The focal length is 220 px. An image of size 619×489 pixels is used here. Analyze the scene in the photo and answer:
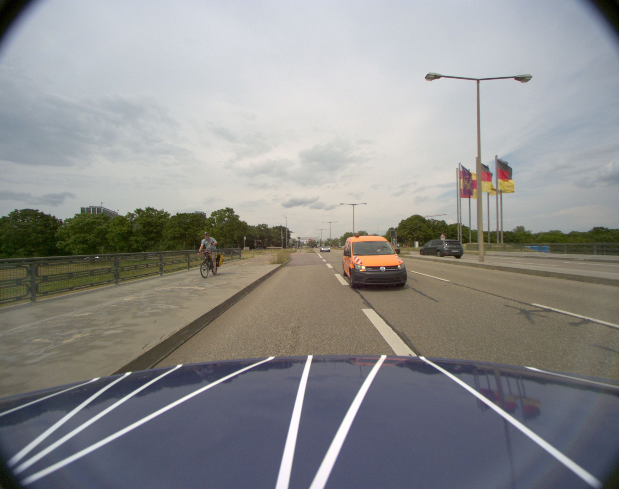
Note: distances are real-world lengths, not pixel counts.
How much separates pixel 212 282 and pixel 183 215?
52.3 metres

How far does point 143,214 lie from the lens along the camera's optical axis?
5071 cm

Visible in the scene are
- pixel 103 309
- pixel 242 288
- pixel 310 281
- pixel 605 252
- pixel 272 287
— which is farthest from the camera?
pixel 605 252

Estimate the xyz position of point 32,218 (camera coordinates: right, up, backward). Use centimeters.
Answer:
(-6425, 658, -5019)

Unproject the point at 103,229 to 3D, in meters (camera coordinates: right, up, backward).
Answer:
(-47.97, 3.95, -50.21)

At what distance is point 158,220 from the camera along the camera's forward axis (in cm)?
5173

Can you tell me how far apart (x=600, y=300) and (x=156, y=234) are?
62.2m

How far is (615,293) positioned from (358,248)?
7.35 m

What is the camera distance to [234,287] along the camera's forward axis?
772 centimetres

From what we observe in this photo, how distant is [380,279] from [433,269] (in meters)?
7.50

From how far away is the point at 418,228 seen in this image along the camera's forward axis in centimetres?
7371

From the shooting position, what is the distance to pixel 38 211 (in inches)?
2074

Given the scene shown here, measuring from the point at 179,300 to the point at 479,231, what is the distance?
558 inches

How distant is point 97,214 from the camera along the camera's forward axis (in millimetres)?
53702

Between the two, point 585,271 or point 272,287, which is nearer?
point 272,287

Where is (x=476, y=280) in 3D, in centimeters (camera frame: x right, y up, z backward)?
(691, -142, -906)

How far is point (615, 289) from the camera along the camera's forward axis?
6041 millimetres

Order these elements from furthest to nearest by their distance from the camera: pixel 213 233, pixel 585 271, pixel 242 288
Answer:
pixel 213 233, pixel 585 271, pixel 242 288

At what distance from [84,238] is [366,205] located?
6303 centimetres

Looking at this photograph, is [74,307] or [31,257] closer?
[74,307]

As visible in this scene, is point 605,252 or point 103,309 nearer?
point 103,309

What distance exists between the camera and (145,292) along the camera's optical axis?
7.00m

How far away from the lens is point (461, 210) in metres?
49.3
